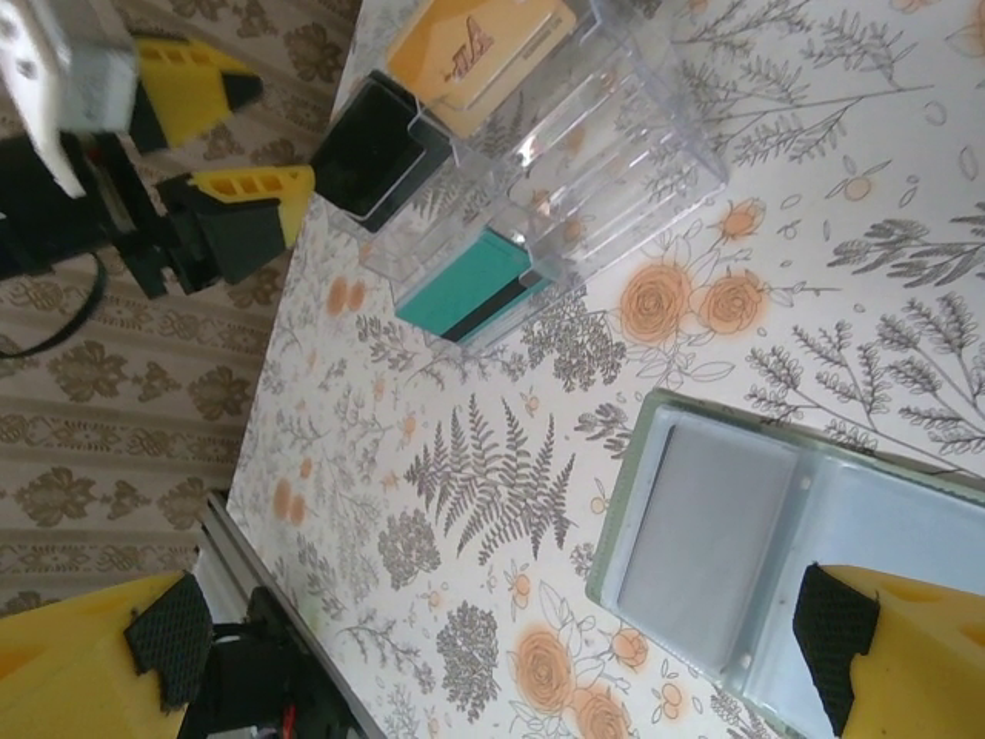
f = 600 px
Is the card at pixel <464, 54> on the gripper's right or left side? The answer is left.
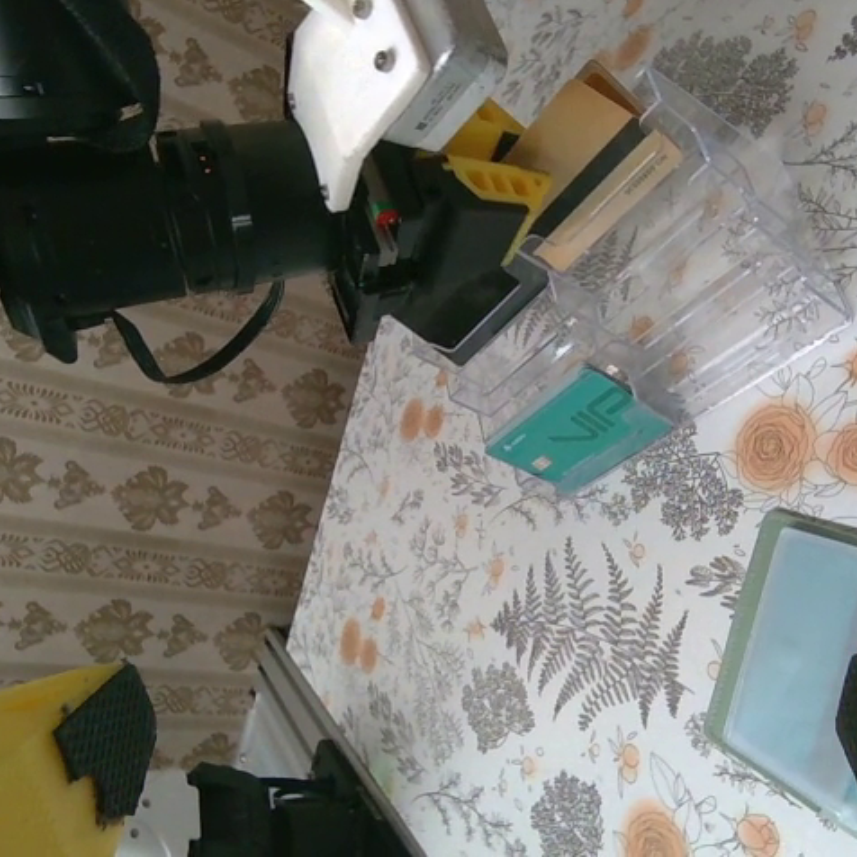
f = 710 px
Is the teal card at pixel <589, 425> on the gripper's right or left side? The answer is right.
